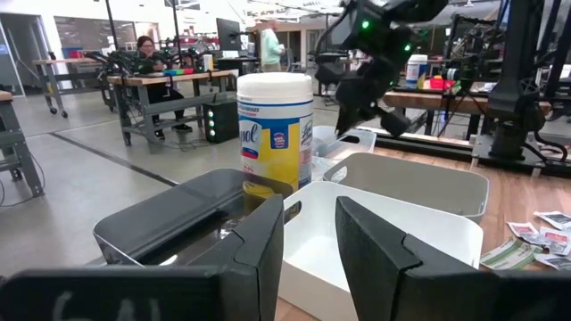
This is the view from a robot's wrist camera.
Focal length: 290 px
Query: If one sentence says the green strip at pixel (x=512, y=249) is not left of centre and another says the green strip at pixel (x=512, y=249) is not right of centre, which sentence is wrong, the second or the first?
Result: The second.
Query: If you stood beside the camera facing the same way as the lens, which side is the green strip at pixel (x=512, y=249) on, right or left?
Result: Right.
